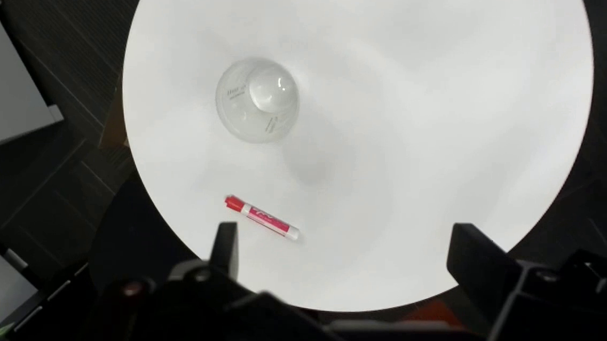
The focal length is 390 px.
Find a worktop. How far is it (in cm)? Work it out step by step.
Pixel: (431, 107)
Edges: (133, 156), (576, 156)
Span in the image = 576 - 133 = 443 px
Physical span ~ 60.6 cm
Depth = focal length * physical span / span in the image = 390 * 60.6 / 443 = 53.3 cm
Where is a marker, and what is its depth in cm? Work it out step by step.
Pixel: (265, 220)
Edges: (225, 199), (298, 236)
Span in the image = sqrt((298 - 225)**2 + (236 - 199)**2) = 82 px
Physical span ~ 12.2 cm
Depth = focal length * physical span / span in the image = 390 * 12.2 / 82 = 58.0 cm
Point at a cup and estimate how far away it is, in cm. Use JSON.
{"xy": [257, 101], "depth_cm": 52.5}
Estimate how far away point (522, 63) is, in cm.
47.0
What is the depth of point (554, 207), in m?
1.212
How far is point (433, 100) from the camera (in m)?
0.498
